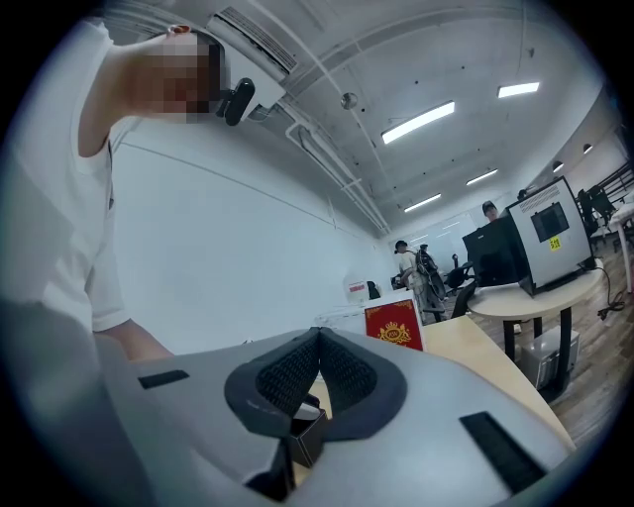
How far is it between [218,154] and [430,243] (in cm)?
597.3

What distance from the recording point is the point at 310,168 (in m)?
2.574

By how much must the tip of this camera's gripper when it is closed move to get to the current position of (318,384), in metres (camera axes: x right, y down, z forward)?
(0.005, 0.499, 0.406)

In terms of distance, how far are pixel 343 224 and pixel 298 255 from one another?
165.9 cm

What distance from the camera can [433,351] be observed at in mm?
466

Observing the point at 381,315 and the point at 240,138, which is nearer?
the point at 381,315

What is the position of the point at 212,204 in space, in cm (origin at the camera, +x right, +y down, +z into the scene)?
(-74.3, -34.7, 88.9)

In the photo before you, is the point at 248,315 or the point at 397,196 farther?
the point at 397,196

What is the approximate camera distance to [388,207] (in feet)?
17.728

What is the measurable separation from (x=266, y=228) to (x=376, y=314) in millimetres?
1106

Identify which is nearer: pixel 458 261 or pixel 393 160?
pixel 393 160

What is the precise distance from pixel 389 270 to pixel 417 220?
2137 mm

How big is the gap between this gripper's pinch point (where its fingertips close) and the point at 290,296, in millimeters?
1180

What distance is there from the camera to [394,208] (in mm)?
5323

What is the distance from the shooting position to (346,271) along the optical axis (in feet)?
7.414

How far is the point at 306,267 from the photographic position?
1.524 m

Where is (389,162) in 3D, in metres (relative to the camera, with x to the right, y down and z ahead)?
(1.840, -2.371, 3.320)

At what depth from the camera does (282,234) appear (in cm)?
139.9

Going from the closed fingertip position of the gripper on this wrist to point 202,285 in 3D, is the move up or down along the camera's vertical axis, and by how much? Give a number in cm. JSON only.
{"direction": "down", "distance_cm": 12.4}

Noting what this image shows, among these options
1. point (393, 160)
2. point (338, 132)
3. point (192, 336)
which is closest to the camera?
point (192, 336)

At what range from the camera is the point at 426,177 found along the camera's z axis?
13.000 feet

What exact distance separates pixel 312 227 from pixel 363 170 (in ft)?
8.948

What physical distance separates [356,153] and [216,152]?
291.2 cm

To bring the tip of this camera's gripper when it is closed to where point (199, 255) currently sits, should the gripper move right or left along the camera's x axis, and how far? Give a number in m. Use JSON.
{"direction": "left", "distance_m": 0.688}

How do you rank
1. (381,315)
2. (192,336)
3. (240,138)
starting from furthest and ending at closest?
(240,138)
(192,336)
(381,315)

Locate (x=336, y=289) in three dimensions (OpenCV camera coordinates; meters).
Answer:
(0.219, 0.449, 1.846)

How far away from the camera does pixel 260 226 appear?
119.5 centimetres
